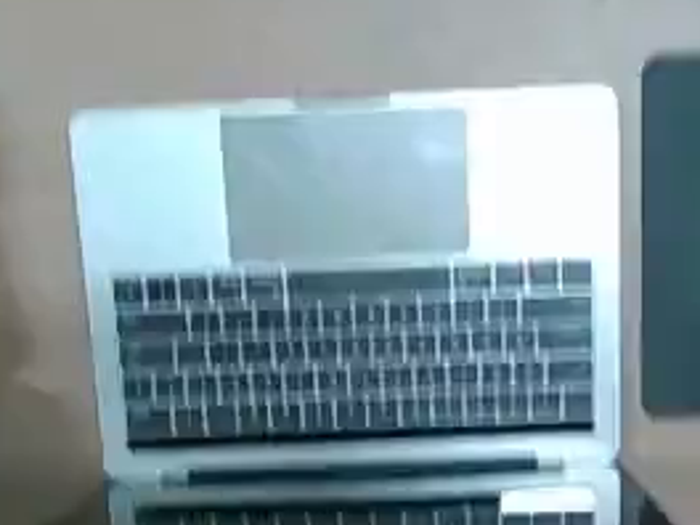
the open laptop at (351,324) distance from viewpoint (inches): 23.5
the surface at (356,216) depth value (inches): 23.2
the surface at (30,470) camera depth (inches): 24.5
the surface at (372,17) range from camera (inches): 23.0
the surface at (611,110) distance from lens (inches): 22.6
